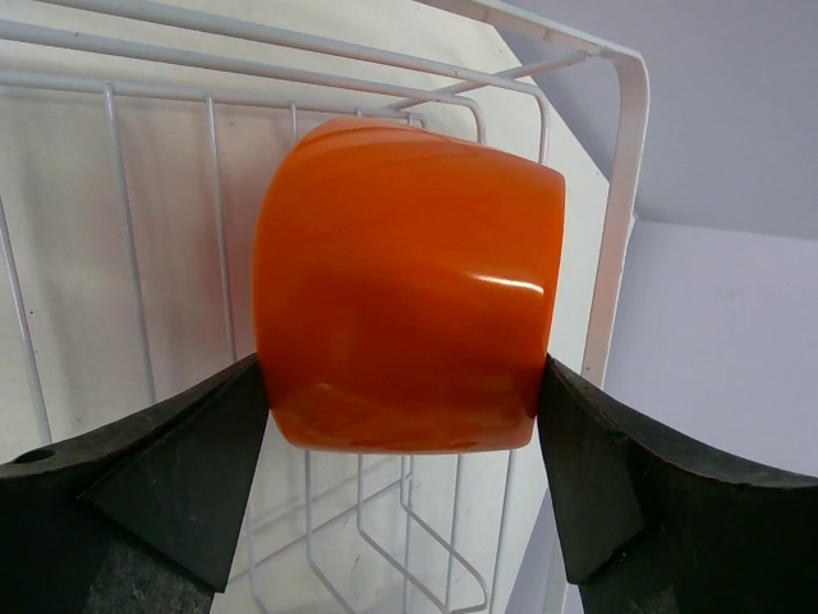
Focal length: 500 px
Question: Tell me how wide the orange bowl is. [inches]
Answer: Roughly 2.9 inches

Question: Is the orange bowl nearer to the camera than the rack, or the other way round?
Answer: The orange bowl

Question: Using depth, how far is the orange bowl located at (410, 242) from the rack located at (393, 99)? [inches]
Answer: Roughly 5.8 inches

